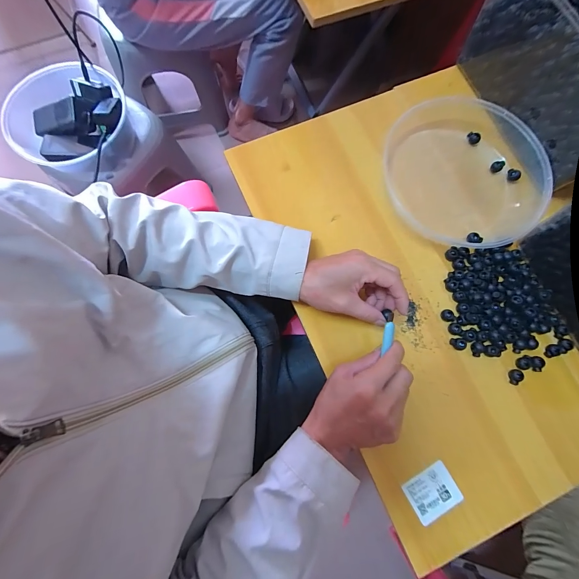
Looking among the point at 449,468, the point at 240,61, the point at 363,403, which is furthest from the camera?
the point at 240,61

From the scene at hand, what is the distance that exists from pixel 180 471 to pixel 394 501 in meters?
0.25

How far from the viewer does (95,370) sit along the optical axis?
0.24 meters

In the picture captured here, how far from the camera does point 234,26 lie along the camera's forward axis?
67.9 centimetres

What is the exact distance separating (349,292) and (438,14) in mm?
1144

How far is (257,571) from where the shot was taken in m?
0.27

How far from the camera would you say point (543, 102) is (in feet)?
1.27

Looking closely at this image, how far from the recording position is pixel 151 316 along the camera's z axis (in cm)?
32.2

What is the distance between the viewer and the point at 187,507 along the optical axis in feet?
0.84

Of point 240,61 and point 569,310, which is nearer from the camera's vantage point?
point 569,310

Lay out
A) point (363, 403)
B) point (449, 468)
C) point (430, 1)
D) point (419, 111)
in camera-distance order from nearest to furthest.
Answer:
point (363, 403) → point (449, 468) → point (419, 111) → point (430, 1)

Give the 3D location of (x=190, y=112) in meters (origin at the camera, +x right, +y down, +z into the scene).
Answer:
(-0.320, -0.572, 0.931)

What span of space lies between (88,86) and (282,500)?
822 millimetres

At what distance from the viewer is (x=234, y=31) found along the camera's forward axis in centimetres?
69.3

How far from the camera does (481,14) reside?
0.42 metres

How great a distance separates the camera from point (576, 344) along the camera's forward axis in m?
0.38

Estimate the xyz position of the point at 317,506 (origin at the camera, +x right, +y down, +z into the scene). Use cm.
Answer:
(2.9, 22.0, 29.1)

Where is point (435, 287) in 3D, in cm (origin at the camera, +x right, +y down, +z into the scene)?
(20.2, -0.3, 39.8)

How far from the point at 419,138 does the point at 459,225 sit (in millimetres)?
150

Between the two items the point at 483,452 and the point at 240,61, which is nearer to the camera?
the point at 483,452

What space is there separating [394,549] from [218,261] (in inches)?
33.87

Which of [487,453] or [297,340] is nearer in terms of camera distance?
[487,453]

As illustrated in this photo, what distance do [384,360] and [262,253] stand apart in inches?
7.15
